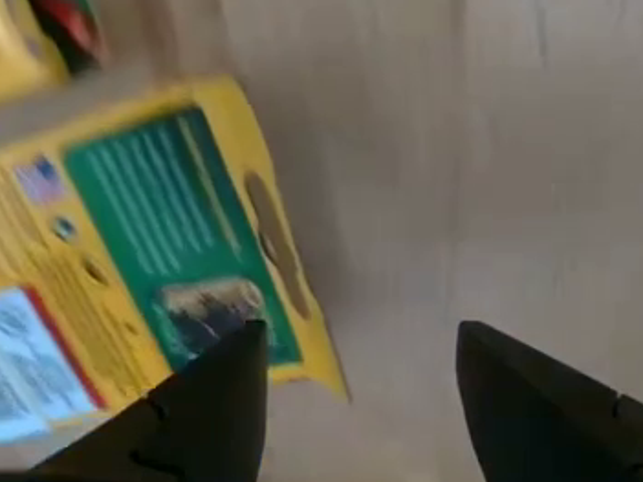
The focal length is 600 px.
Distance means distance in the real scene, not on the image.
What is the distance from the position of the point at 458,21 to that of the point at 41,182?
0.089 meters

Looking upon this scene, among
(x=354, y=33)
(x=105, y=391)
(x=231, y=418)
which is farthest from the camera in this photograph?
(x=105, y=391)

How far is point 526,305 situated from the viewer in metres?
0.136

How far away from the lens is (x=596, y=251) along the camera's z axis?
0.129m

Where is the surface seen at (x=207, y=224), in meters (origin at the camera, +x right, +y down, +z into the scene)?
(-0.023, -0.003, 0.121)

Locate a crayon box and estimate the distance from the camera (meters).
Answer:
(81, 294), 0.132 meters

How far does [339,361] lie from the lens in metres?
0.147

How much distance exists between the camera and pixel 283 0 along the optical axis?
11.4cm

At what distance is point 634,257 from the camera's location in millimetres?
128

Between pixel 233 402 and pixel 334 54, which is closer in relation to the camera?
pixel 233 402

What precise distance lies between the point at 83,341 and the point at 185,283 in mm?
32

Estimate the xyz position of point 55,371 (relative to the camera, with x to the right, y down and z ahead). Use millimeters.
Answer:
(-64, 32, 143)

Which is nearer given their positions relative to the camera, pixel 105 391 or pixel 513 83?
pixel 513 83

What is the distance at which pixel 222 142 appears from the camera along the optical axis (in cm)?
11.4

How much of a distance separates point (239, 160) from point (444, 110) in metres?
0.042

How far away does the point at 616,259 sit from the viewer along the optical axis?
0.422ft

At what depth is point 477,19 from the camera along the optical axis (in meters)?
0.112

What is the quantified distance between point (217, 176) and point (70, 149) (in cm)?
3.0
